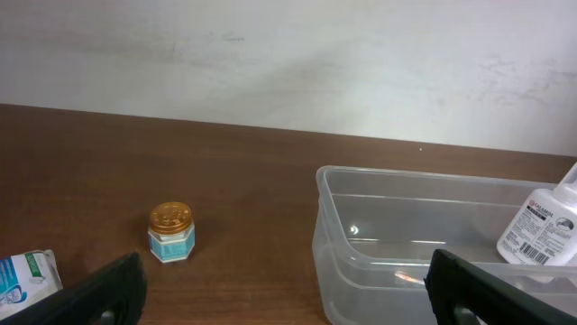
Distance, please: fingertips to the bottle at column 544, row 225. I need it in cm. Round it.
37
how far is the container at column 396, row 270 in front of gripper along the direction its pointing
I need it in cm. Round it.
9
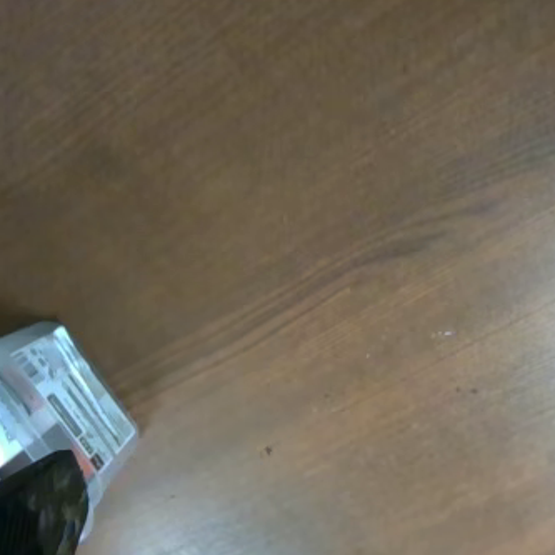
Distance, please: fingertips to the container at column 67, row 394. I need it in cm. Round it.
31
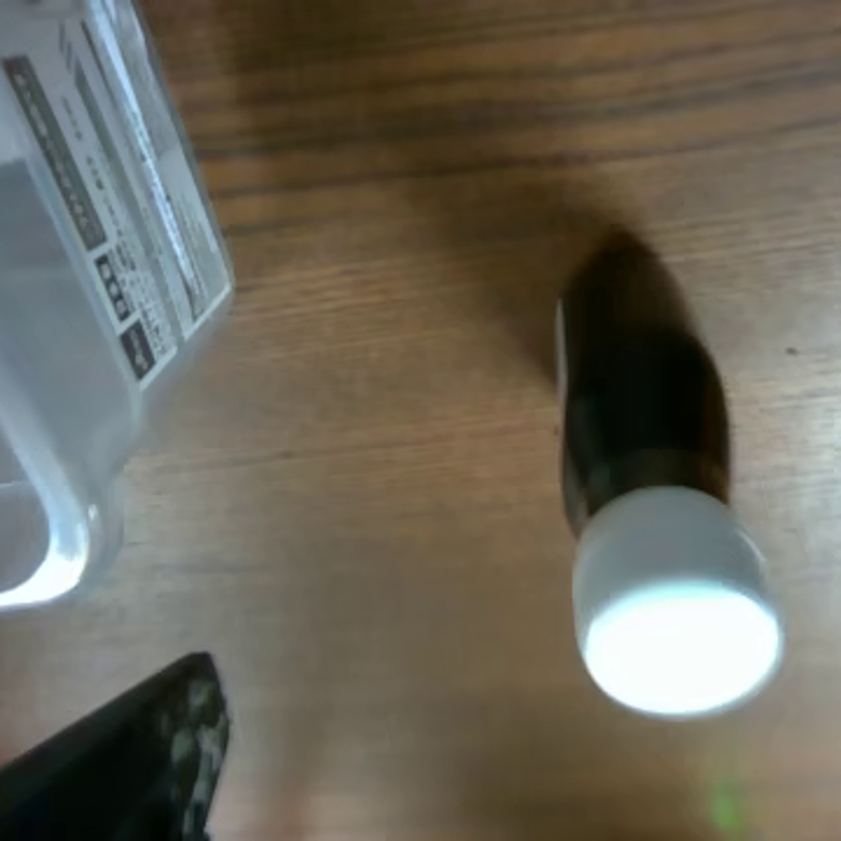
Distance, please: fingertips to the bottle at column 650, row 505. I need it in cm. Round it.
4
